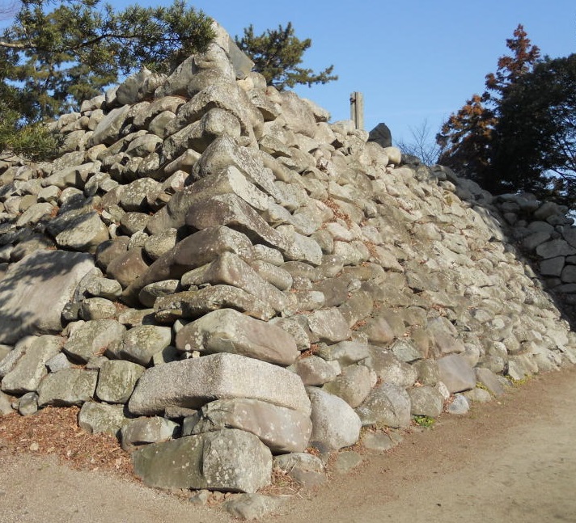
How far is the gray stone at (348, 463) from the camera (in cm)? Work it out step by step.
Edge pixels: (333, 462), (362, 462)
True size ≈ 27.1 cm
Apparent size = 362 − 333 = 29 px
Focal length ≈ 560 px
Distance = focal length × true size / apparent size = 560 × 27.1 / 29 = 523.3 cm
